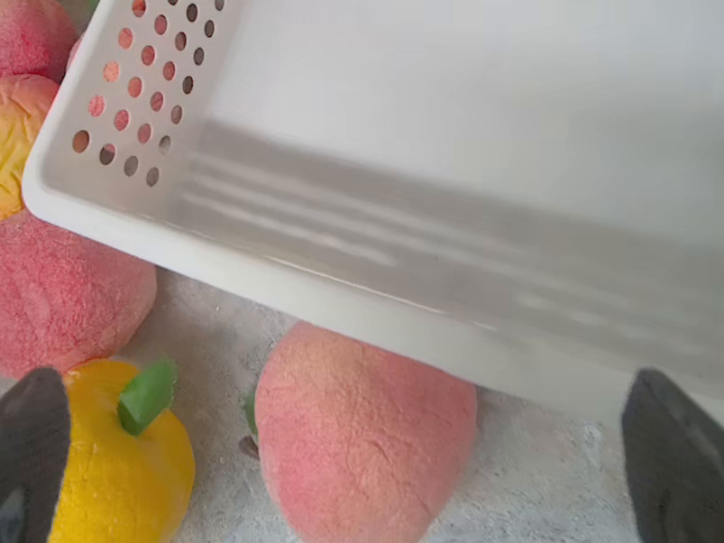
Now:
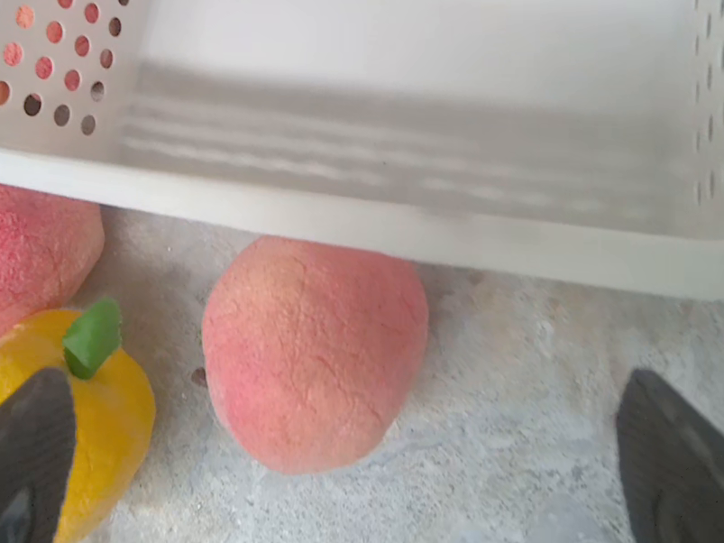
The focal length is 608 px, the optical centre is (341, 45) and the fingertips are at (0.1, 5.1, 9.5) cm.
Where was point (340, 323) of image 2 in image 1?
[396, 410]
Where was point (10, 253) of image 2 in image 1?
[77, 299]
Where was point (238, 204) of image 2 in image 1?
[293, 290]
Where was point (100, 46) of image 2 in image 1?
[172, 102]
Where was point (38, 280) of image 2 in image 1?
[98, 328]
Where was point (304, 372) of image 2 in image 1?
[359, 455]
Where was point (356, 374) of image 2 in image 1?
[409, 464]
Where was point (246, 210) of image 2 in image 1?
[300, 297]
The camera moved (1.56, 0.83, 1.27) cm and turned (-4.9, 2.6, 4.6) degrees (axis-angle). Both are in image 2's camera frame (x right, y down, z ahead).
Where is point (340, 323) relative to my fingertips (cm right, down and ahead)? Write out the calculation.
Match in image 1: (396, 410)
Lens distortion: small
With the camera's turn undone = (396, 410) rotated by (4.9, -2.6, -4.6) degrees = (392, 337)
Disparity in x = 392 - 340 = 52 px
Pixels from centre = 392 - 341 = 51 px
Depth = (focal length * move right - pixels from centre * move ahead) / disparity = (608 * 1.56 - 51 * 1.27) / 52 = (948.48 - 64.77) / 52 = 883.71 / 52 = 17.0 cm
Right of the camera ~ 0.0 cm
Down from the camera ~ 7.2 cm
Offset = (right, down, depth) - fingertips = (0.0, 7.2, 17.0) - (0.1, 5.1, 9.5) = (-0.1, 2.1, 7.5) cm
Between the fingers? no
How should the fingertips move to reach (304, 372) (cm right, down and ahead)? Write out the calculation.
Match in image 1: (359, 455)
Lens distortion: small
With the camera's turn undone = (359, 455) rotated by (4.9, -2.6, -4.6) degrees = (360, 381)
Disparity in x = 360 - 304 = 56 px
Pixels from centre = 360 - 341 = 19 px
Depth = (focal length * move right - pixels from centre * move ahead) / disparity = (608 * 1.56 - 19 * 1.27) / 56 = (948.48 - 24.13) / 56 = 924.35 / 56 = 16.5 cm
Right of the camera ~ -1.0 cm
Down from the camera ~ 8.2 cm
Offset = (right, down, depth) - fingertips = (-1.0, 8.2, 16.5) - (0.1, 5.1, 9.5) = (-1.1, 3.1, 7.0) cm
Between the fingers? no
